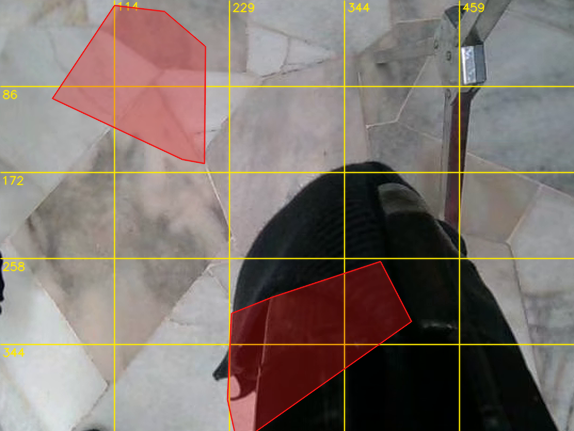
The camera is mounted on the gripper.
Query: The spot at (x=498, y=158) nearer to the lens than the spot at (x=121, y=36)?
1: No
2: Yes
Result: 2
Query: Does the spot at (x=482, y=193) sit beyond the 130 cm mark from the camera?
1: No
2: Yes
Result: 1
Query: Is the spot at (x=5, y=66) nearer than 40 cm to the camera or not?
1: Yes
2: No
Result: 2
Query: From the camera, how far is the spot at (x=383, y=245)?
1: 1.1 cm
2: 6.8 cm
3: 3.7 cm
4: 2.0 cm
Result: 2
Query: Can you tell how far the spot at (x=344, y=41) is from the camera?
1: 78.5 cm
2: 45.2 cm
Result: 1
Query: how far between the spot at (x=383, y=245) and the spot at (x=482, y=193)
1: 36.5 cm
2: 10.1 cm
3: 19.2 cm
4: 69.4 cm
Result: 4
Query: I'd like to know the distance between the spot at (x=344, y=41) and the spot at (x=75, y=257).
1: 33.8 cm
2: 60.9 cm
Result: 2
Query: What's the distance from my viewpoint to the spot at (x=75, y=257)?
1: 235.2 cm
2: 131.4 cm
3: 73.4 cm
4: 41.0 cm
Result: 3
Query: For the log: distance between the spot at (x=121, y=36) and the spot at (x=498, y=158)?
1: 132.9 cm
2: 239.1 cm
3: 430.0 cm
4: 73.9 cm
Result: 4
